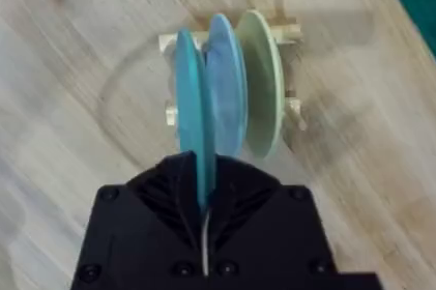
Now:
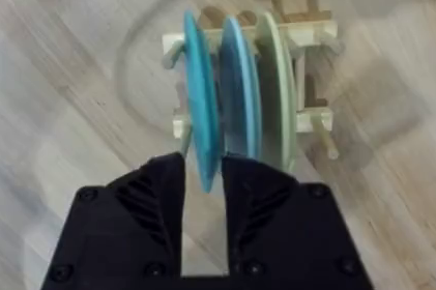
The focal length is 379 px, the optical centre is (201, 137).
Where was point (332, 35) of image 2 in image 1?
[299, 35]
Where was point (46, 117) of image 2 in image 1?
[54, 113]
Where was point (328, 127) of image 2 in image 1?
[297, 110]
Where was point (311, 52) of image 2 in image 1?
[282, 49]
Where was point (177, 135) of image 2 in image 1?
[170, 122]
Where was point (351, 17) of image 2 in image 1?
[313, 20]
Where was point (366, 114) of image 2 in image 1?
[330, 101]
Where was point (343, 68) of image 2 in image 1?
[309, 63]
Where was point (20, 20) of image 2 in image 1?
[35, 26]
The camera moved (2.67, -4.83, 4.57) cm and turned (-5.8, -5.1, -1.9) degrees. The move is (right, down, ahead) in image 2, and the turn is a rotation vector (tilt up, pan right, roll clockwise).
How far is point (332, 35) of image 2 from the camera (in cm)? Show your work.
Match in image 1: (299, 35)
Lens distortion: small
With the camera's turn undone = (299, 35) rotated by (5.8, 5.1, 1.9) degrees = (344, -7)
Parallax in y = -7 - 35 = -42 px
Pixels from centre = -7 - 137 = -144 px
Depth = (focal length * move down - pixels from centre * move ahead) / parallax = (379 * (-4.83) - (-144) * 4.57) / (-42) = (-1830.57 - (-658.08)) / (-42) = -1172.49 / (-42) = 27.9 cm
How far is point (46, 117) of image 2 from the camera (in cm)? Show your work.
Match in image 1: (54, 113)
Lens distortion: small
With the camera's turn undone = (54, 113) rotated by (5.8, 5.1, 1.9) degrees = (92, 71)
Parallax in x = 92 - 46 = 46 px
Pixels from centre = 92 - 201 = -109 px
Depth = (focal length * move right - pixels from centre * move ahead) / parallax = (379 * 2.67 - (-109) * 4.57) / 46 = (1011.93 - (-498.13)) / 46 = 1510.06 / 46 = 32.8 cm
